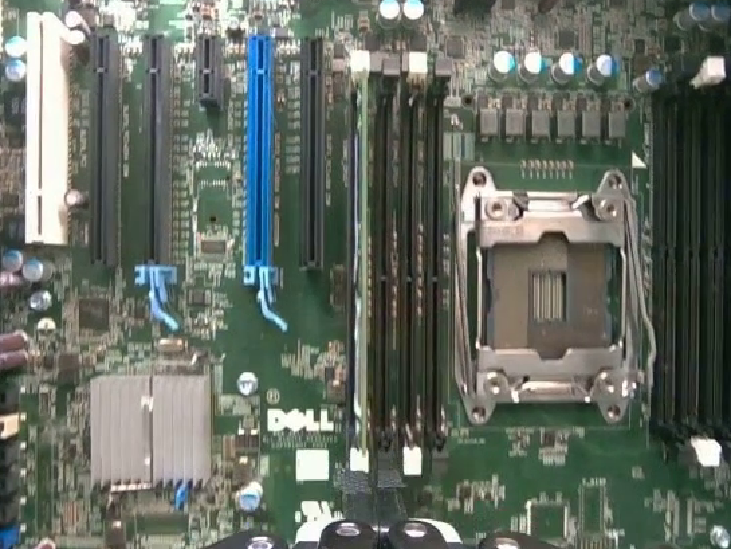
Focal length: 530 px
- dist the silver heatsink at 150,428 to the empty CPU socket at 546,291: 16.7 cm
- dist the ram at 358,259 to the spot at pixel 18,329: 13.9 cm
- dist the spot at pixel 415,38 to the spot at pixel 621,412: 17.5 cm
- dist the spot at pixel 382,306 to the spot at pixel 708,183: 14.2 cm
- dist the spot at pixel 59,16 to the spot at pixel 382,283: 16.8 cm
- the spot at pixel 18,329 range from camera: 20.4 cm
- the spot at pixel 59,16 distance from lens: 20.9 cm
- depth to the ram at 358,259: 20.1 cm
